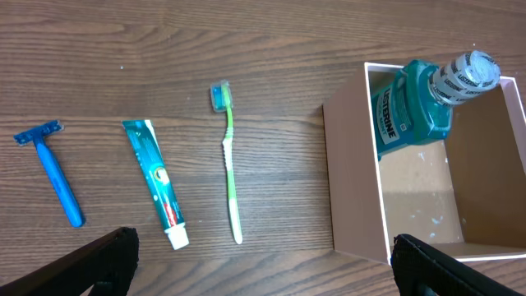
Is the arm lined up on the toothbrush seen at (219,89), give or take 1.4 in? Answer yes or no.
no
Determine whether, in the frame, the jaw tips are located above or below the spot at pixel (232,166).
below
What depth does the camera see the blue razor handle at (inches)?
10.2
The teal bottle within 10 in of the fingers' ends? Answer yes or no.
yes
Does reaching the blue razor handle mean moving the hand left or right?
left
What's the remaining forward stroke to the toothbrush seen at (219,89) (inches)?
9.6
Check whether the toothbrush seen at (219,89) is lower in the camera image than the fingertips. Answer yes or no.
no
